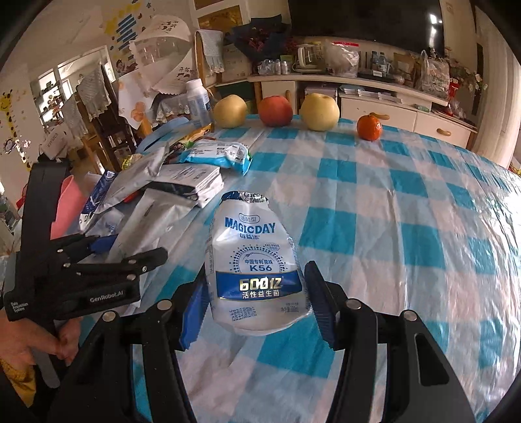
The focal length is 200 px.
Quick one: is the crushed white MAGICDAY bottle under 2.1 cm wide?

no

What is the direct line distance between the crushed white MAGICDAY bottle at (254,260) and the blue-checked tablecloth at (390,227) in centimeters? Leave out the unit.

16.8

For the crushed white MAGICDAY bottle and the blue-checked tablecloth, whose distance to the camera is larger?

blue-checked tablecloth

